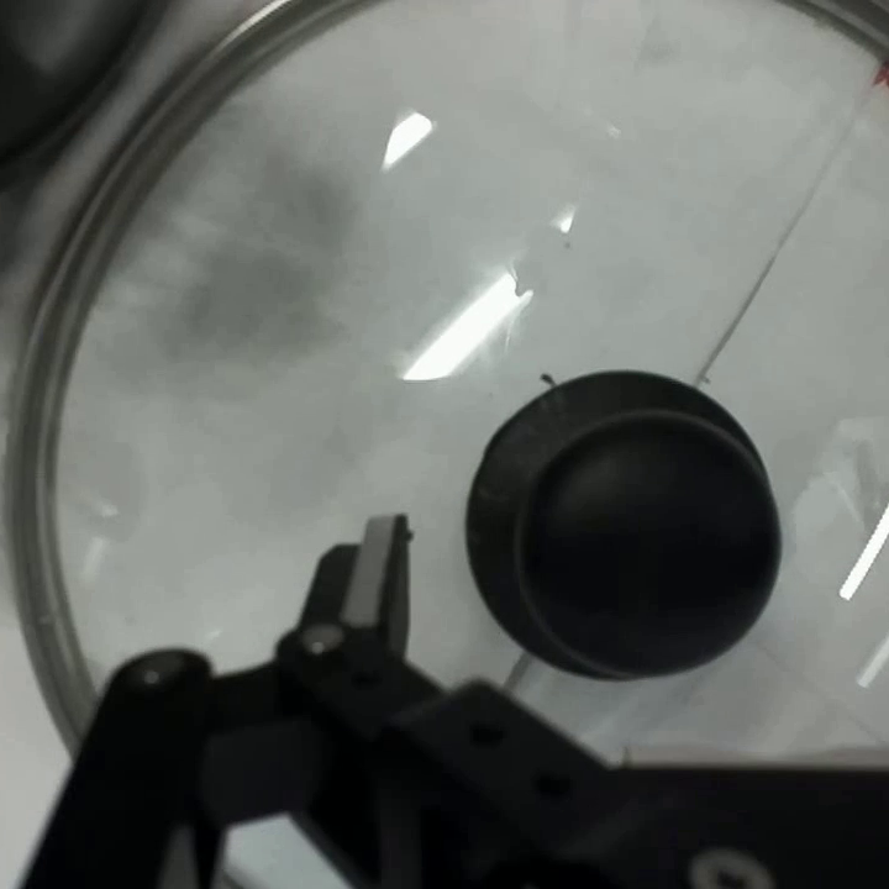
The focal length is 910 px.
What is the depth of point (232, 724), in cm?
10.7
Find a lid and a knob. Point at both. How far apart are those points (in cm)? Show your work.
Lid: pixel (245, 434), depth ≈ 20.7 cm
Knob: pixel (653, 543), depth ≈ 16.9 cm
Gap in the image plane ≈ 8.9 cm
Depth gap = 20.7 - 16.9 = 3.8 cm
Distance = sqrt(gap in the image plane^2 + depth gap^2) = sqrt(8.9^2 + 3.8^2) = 9.7 cm
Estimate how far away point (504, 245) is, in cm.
20.7
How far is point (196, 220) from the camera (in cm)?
20.3
